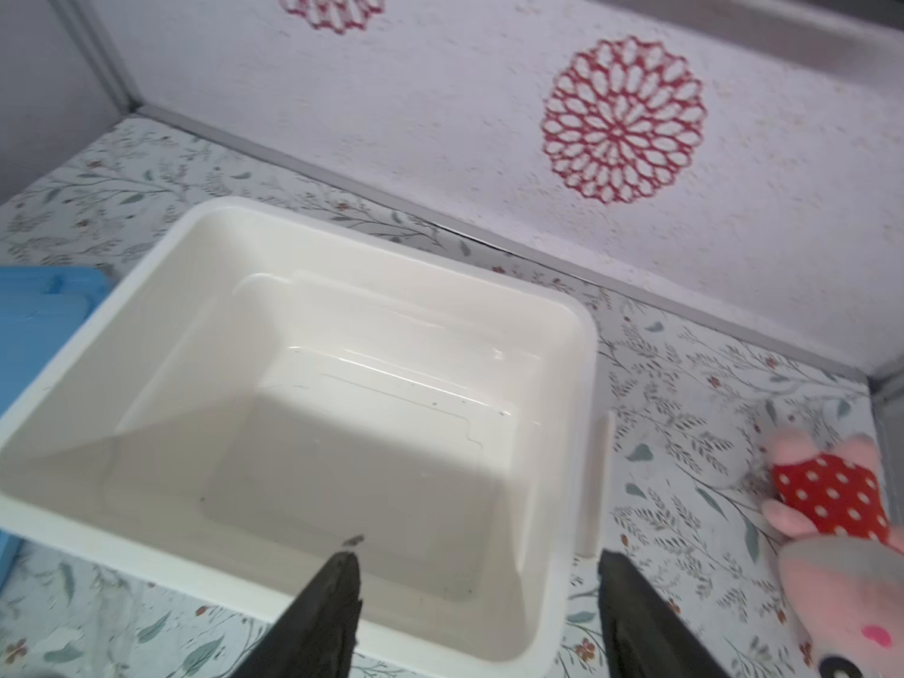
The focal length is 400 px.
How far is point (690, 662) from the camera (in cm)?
6.2
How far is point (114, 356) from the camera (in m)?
0.261
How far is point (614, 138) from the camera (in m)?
0.446
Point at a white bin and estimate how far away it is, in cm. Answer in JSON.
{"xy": [310, 388], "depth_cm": 42.9}
